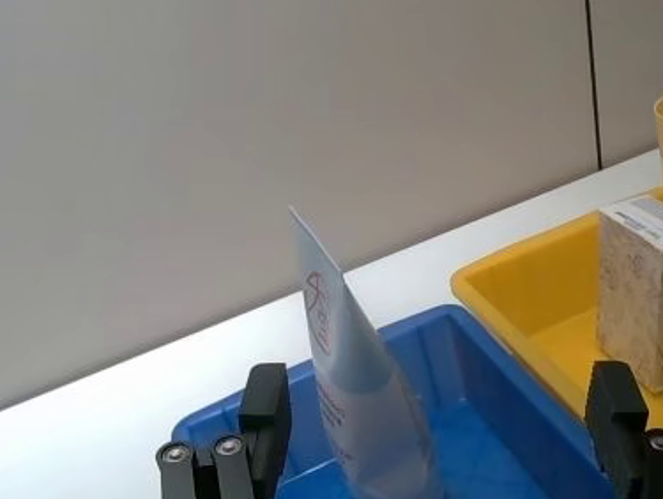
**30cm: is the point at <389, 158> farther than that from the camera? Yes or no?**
Yes

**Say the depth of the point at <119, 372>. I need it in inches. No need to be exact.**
~21in

